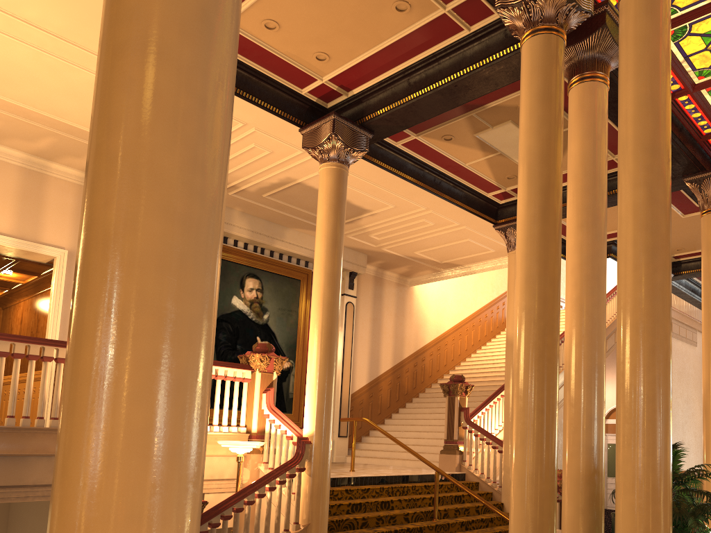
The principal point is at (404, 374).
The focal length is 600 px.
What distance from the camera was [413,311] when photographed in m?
16.1

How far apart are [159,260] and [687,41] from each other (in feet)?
21.5

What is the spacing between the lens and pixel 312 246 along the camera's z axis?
12802mm

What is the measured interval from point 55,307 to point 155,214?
958cm

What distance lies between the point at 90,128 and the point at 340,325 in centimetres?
1229

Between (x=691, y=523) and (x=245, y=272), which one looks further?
(x=245, y=272)

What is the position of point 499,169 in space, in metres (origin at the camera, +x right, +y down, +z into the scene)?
(1.42, -3.10, 9.17)

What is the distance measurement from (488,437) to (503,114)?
5277 mm

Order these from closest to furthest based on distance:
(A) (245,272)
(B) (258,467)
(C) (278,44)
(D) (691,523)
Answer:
(D) (691,523)
(C) (278,44)
(B) (258,467)
(A) (245,272)

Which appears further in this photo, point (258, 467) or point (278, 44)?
point (258, 467)

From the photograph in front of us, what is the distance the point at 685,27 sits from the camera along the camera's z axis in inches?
233

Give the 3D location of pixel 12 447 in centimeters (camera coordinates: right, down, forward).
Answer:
(-376, 71, 583)

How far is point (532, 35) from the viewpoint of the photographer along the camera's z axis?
15.8ft

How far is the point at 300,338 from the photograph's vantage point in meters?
12.9

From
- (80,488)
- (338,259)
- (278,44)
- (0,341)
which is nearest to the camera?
(80,488)

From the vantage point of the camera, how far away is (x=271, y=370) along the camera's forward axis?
8.02 m

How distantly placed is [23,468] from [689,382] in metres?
20.3

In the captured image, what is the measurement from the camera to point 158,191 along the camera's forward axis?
146 cm

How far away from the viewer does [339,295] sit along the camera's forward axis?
7.25 meters

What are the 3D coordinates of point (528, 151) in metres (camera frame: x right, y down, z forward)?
(0.96, -1.75, 4.74)

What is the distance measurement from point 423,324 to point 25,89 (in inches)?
415

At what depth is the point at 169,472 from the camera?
1.44 meters

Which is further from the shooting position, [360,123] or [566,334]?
[360,123]
